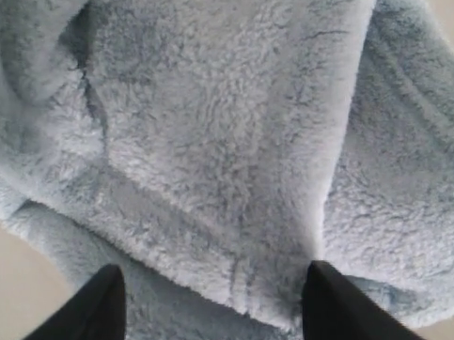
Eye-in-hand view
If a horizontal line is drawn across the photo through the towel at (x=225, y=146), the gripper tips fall below it.
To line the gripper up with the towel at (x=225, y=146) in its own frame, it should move 4 millimetres right and 34 millimetres up.
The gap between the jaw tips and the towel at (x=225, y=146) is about 40 millimetres.
